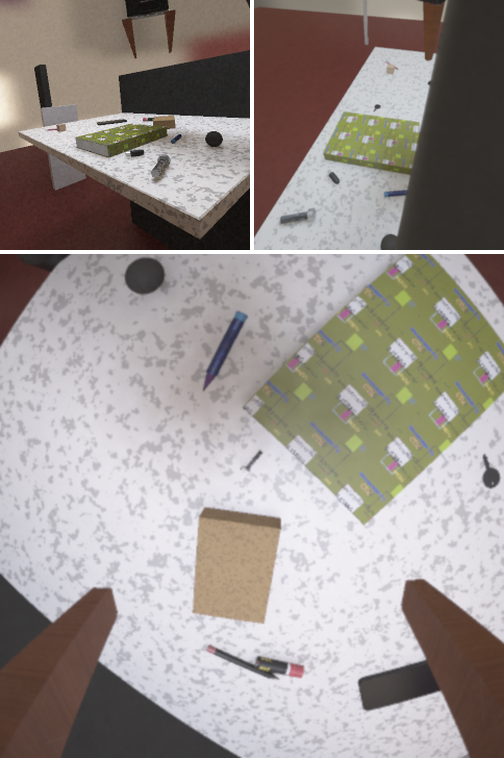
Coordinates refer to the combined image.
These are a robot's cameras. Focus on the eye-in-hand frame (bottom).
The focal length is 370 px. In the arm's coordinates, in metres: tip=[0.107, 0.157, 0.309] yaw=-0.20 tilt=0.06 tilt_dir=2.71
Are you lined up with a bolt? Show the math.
Bolt: at (249, 465)
Spot straight below the gripper: (271, 458)
Offset right in the picture ≈ -0.021 m
Offset up in the picture ≈ -0.005 m
Picture right, in the arm's axes = (cos(yaw), sin(yaw)) = (cos(-0.20), sin(-0.20)) = (0.980, -0.199)
Picture up, in the arm's axes = (-sin(yaw), cos(yaw)) = (0.199, 0.980)
Move = offset right × picture right + offset up × picture up = -0.021 × (0.980, -0.199) + (-0.005) × (0.199, 0.980) = (-0.022, -0.001) m
Goal = tip + move = (0.107, 0.157) + (-0.022, -0.001) = (0.085, 0.156) m
Length of the move = √((-0.022)² + (-0.001)²) = 0.022 m
Lined up (within 0.02 m)? 0.022 ≥ 0.02, so no
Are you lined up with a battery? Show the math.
Battery: at (279, 667)
Spot straight below the gripper: (271, 458)
Offset right in the picture ≈ 0.009 m
Offset up in the picture ≈ -0.266 m
Picture right, in the arm's axes = (cos(yaw), sin(yaw)) = (cos(-0.20), sin(-0.20)) = (0.980, -0.199)
Picture up, in the arm's axes = (-sin(yaw), cos(yaw)) = (0.199, 0.980)
Move = offset right × picture right + offset up × picture up = 0.009 × (0.980, -0.199) + (-0.266) × (0.199, 0.980) = (-0.044, -0.262) m
Goal = tip + move = (0.107, 0.157) + (-0.044, -0.262) = (0.063, -0.105) m
Length of the move = √((-0.044)² + (-0.262)²) = 0.266 m
Lined up (within 0.02 m)? 0.266 ≥ 0.02, so no
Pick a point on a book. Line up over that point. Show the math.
Book: at (386, 384)
Spot straight below the gripper: (271, 458)
Offset right in the picture ≈ 0.109 m
Offset up in the picture ≈ 0.080 m
Picture right, in the arm's axes = (cos(yaw), sin(yaw)) = (cos(-0.20), sin(-0.20)) = (0.980, -0.199)
Picture up, in the arm's axes = (-sin(yaw), cos(yaw)) = (0.199, 0.980)
Move = offset right × picture right + offset up × picture up = 0.109 × (0.980, -0.199) + 0.080 × (0.199, 0.980) = (0.123, 0.057) m
Goal = tip + move = (0.107, 0.157) + (0.123, 0.057) = (0.230, 0.214) m
Length of the move = √(0.123² + 0.057²) = 0.136 m
Lined up to begin with (within 0.02 m)? 0.136 ≥ 0.02, so no
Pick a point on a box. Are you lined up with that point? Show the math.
Box: at (235, 563)
Spot straight below the gripper: (271, 458)
Offset right in the picture ≈ -0.038 m
Offset up in the picture ≈ -0.104 m
Picture right, in the arm's axes = (cos(yaw), sin(yaw)) = (cos(-0.20), sin(-0.20)) = (0.980, -0.199)
Picture up, in the arm's axes = (-sin(yaw), cos(yaw)) = (0.199, 0.980)
Move = offset right × picture right + offset up × picture up = -0.038 × (0.980, -0.199) + (-0.104) × (0.199, 0.980) = (-0.058, -0.094) m
Goal = tip + move = (0.107, 0.157) + (-0.058, -0.094) = (0.049, 0.063) m
Length of the move = √((-0.058)² + (-0.094)²) = 0.110 m
Lined up (within 0.02 m)? 0.110 ≥ 0.02, so no
